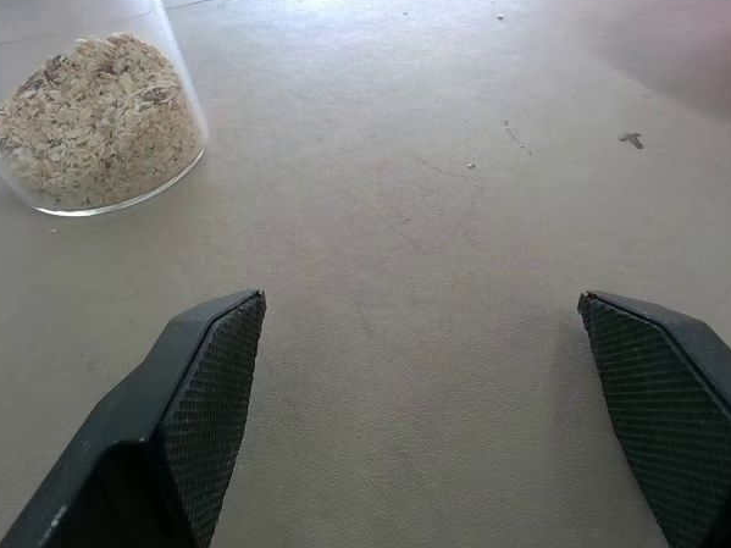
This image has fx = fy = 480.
Out of pixel <295, 127> and pixel <524, 510>, closest to the camera is pixel <524, 510>.
The segment joining pixel <275, 53> and pixel <509, 205> has a length of 13.7 centimetres.
The distance from the camera to pixel <234, 6> is 25.1 centimetres.
Looking through the camera, pixel <632, 537> is about 8.0 centimetres away.
The z-distance from the camera to pixel <275, 53> is 21.3 centimetres.
The range from the camera to pixel <509, 205> is 13.5 centimetres.
The camera sees pixel <514, 439> at a depth of 9.2 centimetres.
The Euclidean distance from pixel <524, 510> to pixel <632, 537> measures 1.8 centimetres.
